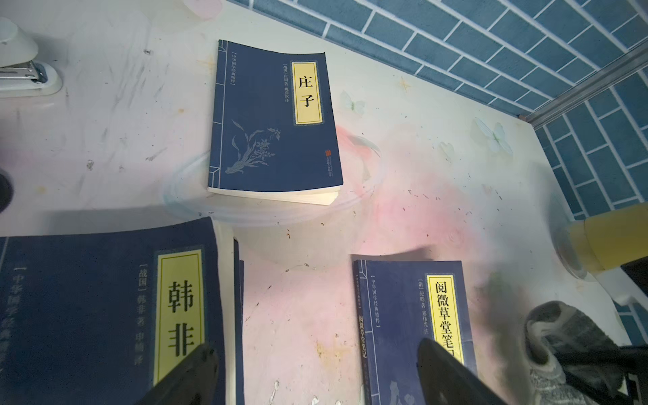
With pixel x growing to the right, is the gripper's x-coordinate larger or smaller than the book at <275, 152>'s in the camera image?
larger
From the camera's view, does the book at <275, 152> add to the count of things on the gripper's left side?
yes
